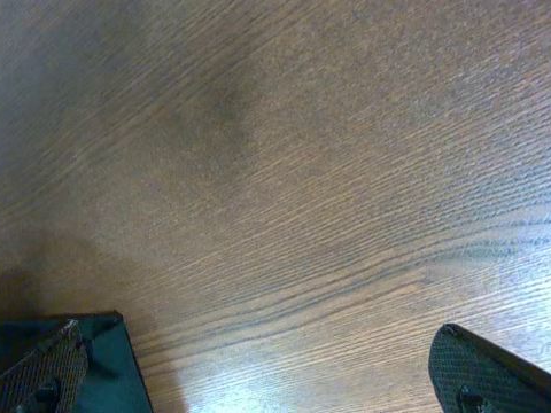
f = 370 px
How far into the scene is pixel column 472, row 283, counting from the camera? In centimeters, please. about 21.6cm
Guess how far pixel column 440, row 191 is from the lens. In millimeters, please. about 212mm
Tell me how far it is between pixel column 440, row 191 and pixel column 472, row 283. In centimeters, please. about 5.6cm
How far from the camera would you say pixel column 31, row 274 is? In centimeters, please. about 32.5cm
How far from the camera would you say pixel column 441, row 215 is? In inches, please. about 8.4in
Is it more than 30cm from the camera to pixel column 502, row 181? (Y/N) N
